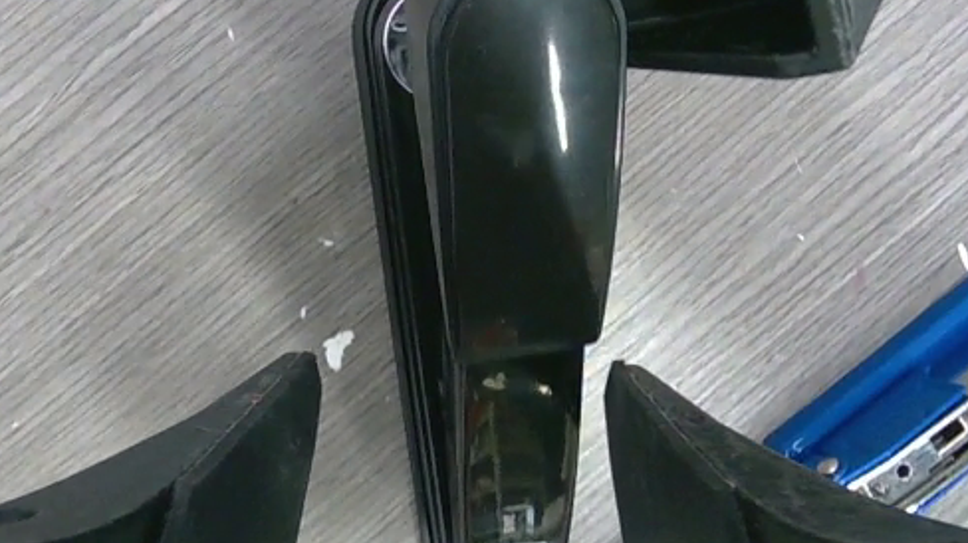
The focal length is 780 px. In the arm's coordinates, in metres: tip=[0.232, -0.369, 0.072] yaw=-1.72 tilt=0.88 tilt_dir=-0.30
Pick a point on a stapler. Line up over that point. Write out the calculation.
Stapler: at (903, 431)
Where the gripper would land: (459, 374)
Offset right in the picture ≈ 0.121 m
Offset up in the picture ≈ -0.020 m
Picture right, in the arm's axes = (cos(yaw), sin(yaw)) = (cos(-1.72), sin(-1.72)) = (-0.149, -0.989)
Picture up, in the arm's axes = (-sin(yaw), cos(yaw)) = (0.989, -0.149)
Move = offset right · picture right + offset up · picture up = 0.121 · (-0.149, -0.989) + (-0.020) · (0.989, -0.149) = (-0.038, -0.117) m
Target = tip + move = (0.232, -0.369) + (-0.038, -0.117) = (0.194, -0.486) m
Distance to move = √((-0.038)² + (-0.117)²) = 0.123 m
Lined up before the move (within 0.02 m)? 0.123 ≥ 0.02, so no
